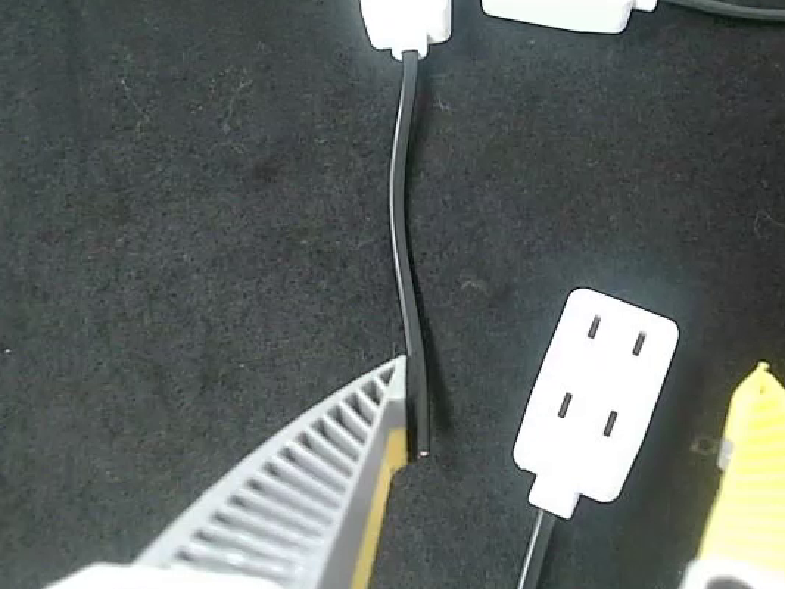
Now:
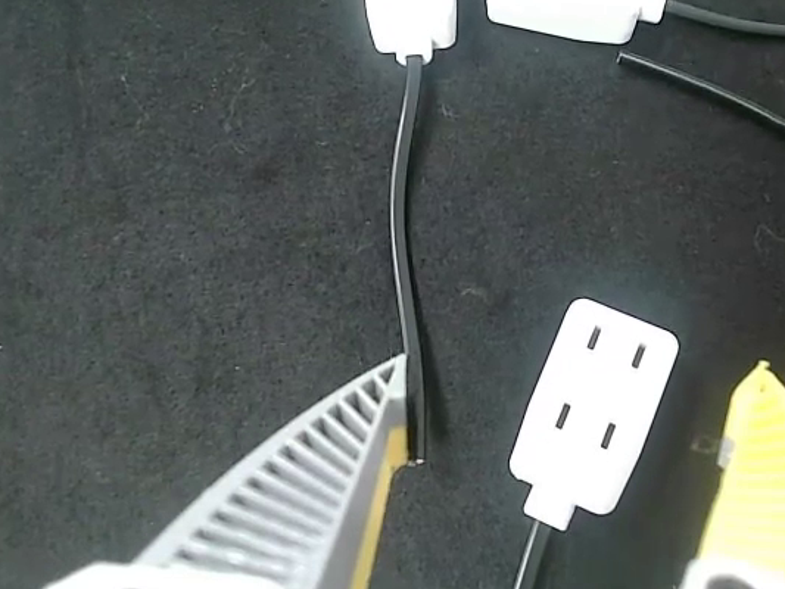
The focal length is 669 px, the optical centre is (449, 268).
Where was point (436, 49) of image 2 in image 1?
[431, 43]
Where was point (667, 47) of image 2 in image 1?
[663, 36]
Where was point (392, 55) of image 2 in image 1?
[388, 51]
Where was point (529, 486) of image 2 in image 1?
[533, 476]
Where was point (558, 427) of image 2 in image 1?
[561, 416]
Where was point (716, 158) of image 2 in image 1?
[713, 145]
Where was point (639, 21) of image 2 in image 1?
[634, 10]
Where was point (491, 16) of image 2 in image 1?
[486, 9]
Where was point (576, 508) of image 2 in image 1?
[580, 497]
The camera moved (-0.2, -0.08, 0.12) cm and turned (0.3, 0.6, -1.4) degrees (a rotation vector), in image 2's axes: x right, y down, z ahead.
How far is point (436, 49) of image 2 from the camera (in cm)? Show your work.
Match in image 1: (431, 43)
Lens distortion: small
With the camera's turn undone = (431, 43) rotated by (-0.3, -0.6, 1.4) degrees = (429, 46)
Shift in x = 429 - 436 = -7 px, too small to triangulate
Depth ~ 22.1 cm
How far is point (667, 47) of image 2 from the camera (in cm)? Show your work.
Match in image 1: (663, 36)
Lens distortion: small
With the camera's turn undone = (663, 36) rotated by (-0.3, -0.6, 1.4) degrees = (660, 46)
Shift in x = 660 - 667 = -7 px, too small to triangulate
Depth ~ 21.6 cm
